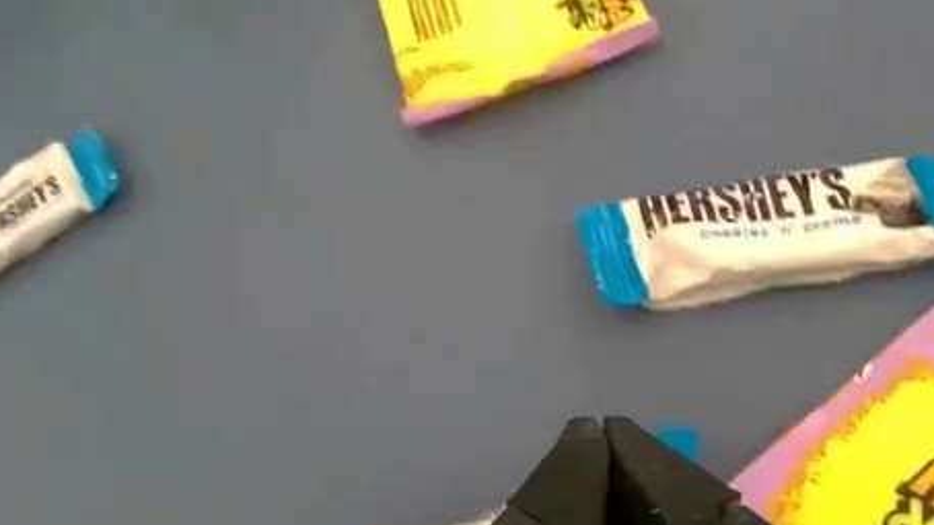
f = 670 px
**Which direction, left or right, aligns the end effector with the yellow packet seen at (x=496, y=27)? Answer in a sentence.**
The yellow packet seen at (x=496, y=27) lies to the gripper's left.

**What translation of the gripper, in its own frame, lands the fingertips on the slim blue-and-white candy bar seen at (x=58, y=188)? Answer in a sentence.**
To land the fingertips on the slim blue-and-white candy bar seen at (x=58, y=188), translate the gripper 170 mm to the left, 29 mm up and 122 mm forward.

**Estimate how much forward motion is left before the fingertips draw even with the yellow packet seen at (x=496, y=27). Answer in a sentence.**
Projected onto the approach axis, the distance from the fingertips to the yellow packet seen at (x=496, y=27) comes to 123 mm.

**How much do I need to move up or down, in my own frame, to center the gripper on the yellow packet seen at (x=496, y=27)? Answer in a sentence.**
Aligning the fingers with the yellow packet seen at (x=496, y=27), as seen in the wrist camera, takes a vertical move of 76 mm up.

